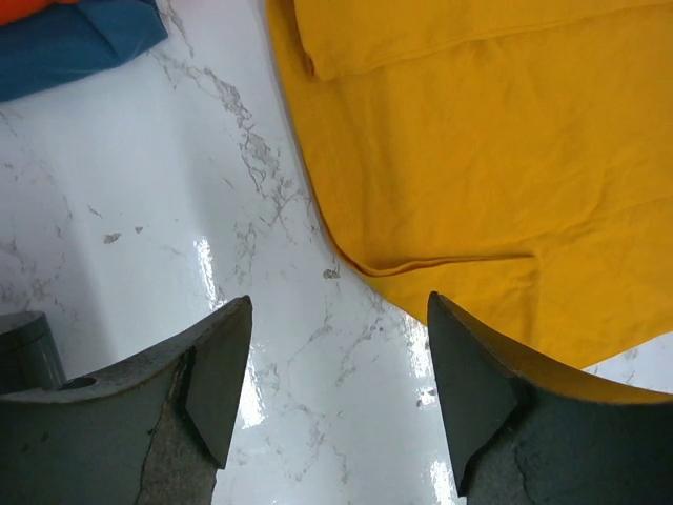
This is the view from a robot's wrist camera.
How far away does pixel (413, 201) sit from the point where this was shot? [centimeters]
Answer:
25.7 centimeters
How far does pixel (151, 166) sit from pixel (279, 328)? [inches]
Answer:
4.7 inches
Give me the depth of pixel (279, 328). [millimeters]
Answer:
253 millimeters
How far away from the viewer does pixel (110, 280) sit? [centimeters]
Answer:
22.9 centimeters
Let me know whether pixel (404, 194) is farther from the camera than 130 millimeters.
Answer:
yes
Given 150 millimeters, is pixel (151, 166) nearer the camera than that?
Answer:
no
